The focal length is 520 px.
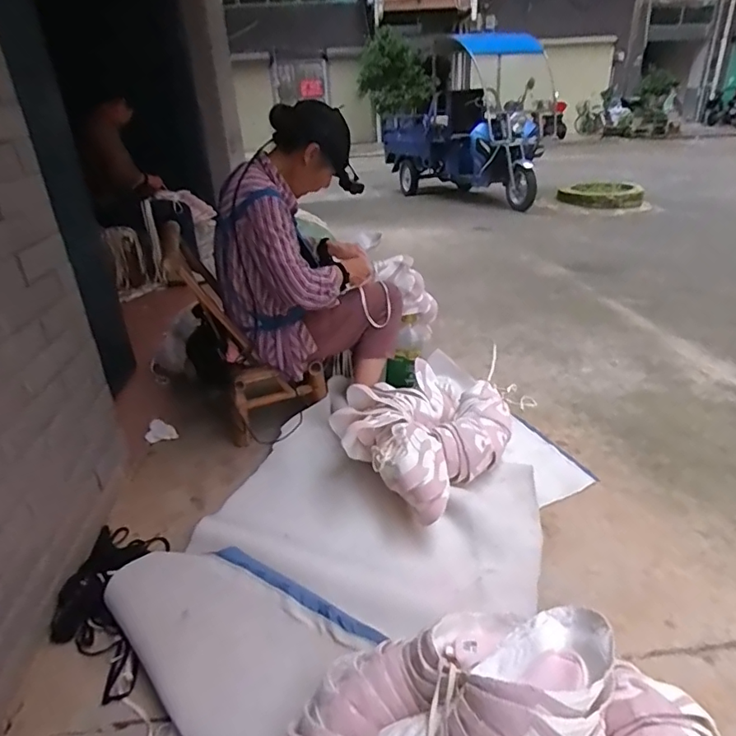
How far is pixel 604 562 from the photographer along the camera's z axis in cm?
112.9

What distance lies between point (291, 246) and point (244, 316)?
27.7cm

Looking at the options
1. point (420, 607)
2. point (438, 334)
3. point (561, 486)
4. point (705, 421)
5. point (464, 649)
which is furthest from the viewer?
point (438, 334)

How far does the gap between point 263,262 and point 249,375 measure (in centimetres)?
35.4

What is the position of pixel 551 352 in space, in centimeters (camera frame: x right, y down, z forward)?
(77.5, -6.4, 218.9)

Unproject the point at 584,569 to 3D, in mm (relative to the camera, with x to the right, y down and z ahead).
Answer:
(475, 441, 1132)

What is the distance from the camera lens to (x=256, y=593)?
3.368 ft

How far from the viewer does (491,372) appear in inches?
78.45

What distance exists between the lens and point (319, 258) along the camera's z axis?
1.703 m

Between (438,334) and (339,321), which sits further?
(438,334)

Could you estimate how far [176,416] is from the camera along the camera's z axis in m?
1.701

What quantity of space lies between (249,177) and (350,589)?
100.2cm

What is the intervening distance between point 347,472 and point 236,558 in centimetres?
40.7

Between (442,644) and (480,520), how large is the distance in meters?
0.447

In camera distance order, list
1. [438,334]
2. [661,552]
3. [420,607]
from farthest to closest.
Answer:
[438,334] > [661,552] > [420,607]

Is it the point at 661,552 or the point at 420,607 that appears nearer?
the point at 420,607

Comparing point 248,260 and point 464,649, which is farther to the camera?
point 248,260

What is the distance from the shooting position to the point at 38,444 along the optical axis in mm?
1021

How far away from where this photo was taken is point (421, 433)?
1.315 meters

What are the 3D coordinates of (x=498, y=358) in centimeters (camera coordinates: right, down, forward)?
(53.6, -3.9, 212.4)

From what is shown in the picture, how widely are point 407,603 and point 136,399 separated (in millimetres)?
1196

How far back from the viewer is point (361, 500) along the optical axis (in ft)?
4.361

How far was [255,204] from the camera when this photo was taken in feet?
4.046
